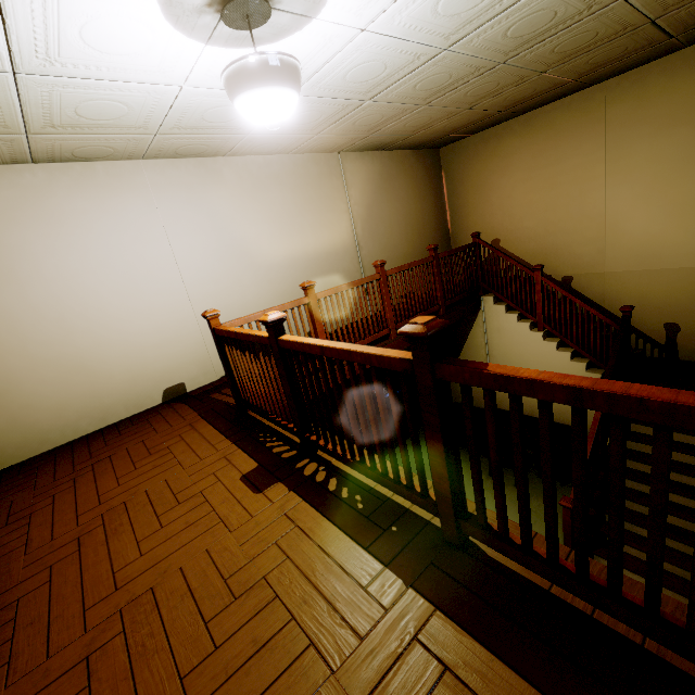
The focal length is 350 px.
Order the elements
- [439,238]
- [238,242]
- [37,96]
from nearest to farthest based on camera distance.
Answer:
[37,96] → [238,242] → [439,238]

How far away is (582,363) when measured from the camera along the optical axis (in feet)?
17.2

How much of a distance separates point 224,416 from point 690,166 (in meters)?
6.85

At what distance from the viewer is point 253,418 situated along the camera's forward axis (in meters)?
3.39

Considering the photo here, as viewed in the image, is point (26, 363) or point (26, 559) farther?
point (26, 363)

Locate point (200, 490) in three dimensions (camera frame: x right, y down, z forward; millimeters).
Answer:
(-1045, 1014, 2467)

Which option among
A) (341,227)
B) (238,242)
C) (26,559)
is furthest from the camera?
(341,227)

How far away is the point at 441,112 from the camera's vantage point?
189 inches

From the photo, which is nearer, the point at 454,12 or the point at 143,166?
the point at 454,12

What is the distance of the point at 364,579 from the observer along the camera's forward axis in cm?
156

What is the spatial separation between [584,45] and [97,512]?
616 cm

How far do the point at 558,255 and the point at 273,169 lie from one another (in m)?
5.17

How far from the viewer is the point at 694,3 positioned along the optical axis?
3.23 m

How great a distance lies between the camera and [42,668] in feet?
4.90

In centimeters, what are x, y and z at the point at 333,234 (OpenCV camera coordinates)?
(-23, -190, 583)

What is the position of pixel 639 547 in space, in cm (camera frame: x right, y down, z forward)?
(333, 229, 397)

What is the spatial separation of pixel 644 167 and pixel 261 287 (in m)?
5.88

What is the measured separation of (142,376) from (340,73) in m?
3.87

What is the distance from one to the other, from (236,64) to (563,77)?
15.6 ft

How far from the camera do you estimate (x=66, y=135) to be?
3.03m

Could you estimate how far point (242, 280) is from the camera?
4918 millimetres

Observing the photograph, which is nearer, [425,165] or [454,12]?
[454,12]

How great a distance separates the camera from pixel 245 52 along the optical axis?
2.42 metres
